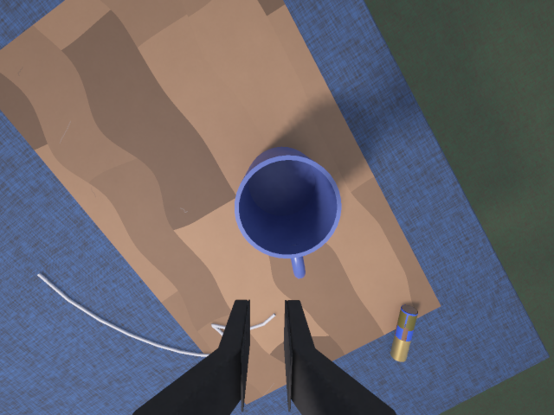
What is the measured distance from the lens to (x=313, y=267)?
0.316 meters

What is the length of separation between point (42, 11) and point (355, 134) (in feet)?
0.981

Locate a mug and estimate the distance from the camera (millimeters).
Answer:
[287, 206], 292 millimeters

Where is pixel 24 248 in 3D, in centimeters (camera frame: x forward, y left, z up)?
(30.2, 27.0, -4.4)

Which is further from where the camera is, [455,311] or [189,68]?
[455,311]

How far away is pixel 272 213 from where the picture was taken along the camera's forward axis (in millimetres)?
294

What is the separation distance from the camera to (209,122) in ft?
0.893

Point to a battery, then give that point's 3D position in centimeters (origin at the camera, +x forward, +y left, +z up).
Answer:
(403, 333), at (32.2, -14.5, -14.4)

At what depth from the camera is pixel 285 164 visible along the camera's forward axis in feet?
0.921

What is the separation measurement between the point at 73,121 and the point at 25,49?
0.068m

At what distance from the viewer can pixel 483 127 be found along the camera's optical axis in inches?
42.78

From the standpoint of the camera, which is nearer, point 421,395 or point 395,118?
point 395,118

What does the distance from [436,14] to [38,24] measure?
3.859ft

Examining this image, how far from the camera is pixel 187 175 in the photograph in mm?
285

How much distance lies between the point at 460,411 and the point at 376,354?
5.380ft

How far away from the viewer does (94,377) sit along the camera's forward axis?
348 millimetres

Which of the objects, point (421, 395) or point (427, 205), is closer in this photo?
point (427, 205)

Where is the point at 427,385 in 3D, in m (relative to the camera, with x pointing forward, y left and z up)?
(0.365, -0.194, -0.230)

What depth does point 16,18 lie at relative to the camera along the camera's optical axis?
0.806 ft
